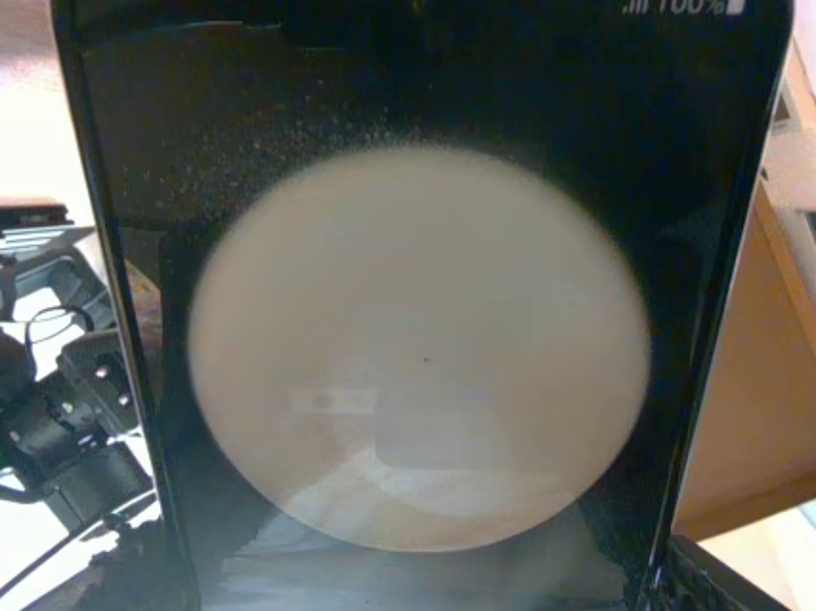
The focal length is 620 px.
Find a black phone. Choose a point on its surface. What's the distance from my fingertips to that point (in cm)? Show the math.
Where the fingertips would meet: at (421, 564), depth ≈ 9.5 cm
Black phone: at (606, 96), depth ≈ 6.6 cm
Ahead = object depth − fingertip depth = 6.6 − 9.5 = -2.9 cm
Right of the fingertips ≈ 2.0 cm
Down from the fingertips ≈ -6.0 cm
Distance = √(ahead² + right² + down²) = √((-2.9)² + 2.0² + (-6.0)²) = 7.0 cm
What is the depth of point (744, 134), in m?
0.066
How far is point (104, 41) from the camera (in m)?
0.063
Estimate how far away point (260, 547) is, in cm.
8.8
